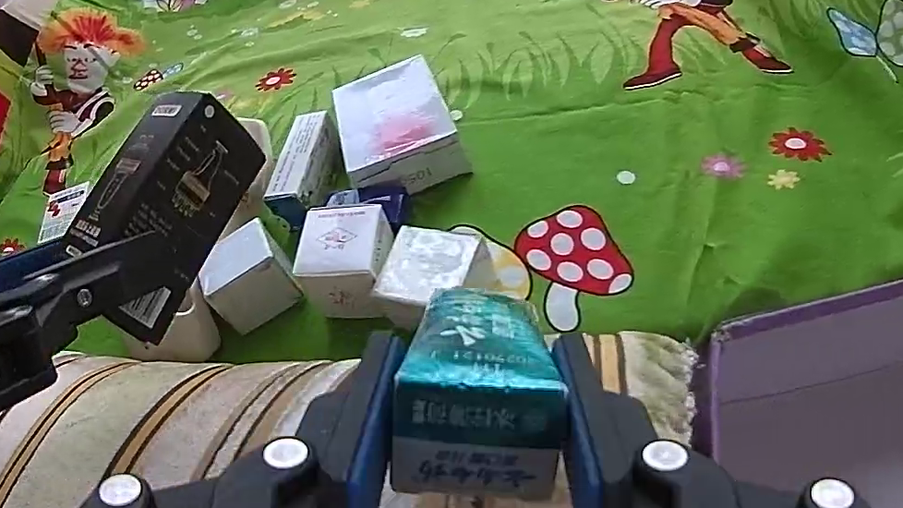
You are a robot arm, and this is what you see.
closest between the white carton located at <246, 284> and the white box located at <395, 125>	white carton
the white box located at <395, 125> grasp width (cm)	6.5
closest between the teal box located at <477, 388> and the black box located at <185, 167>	teal box
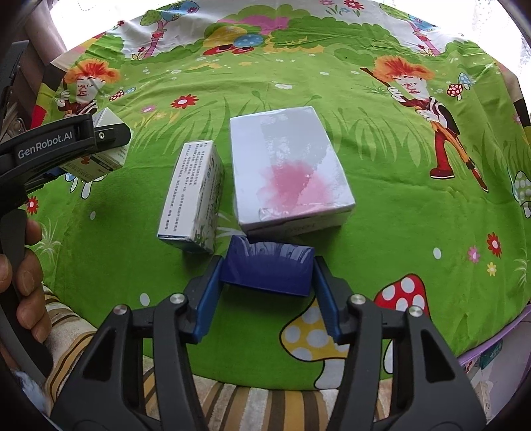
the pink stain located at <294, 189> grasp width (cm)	3.8
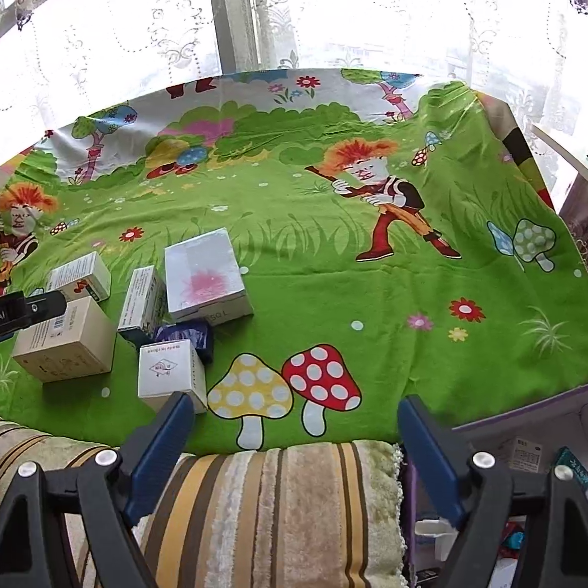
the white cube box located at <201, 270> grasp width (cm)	6.4
